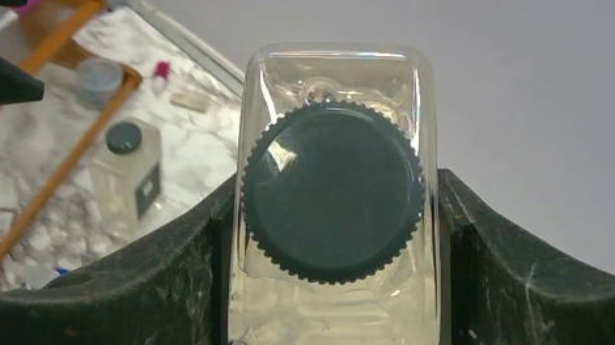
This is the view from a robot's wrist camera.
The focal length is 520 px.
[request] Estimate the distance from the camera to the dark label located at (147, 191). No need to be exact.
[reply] 610 mm
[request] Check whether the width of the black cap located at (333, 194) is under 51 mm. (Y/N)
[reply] Y
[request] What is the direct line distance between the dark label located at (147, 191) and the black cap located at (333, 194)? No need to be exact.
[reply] 579 mm
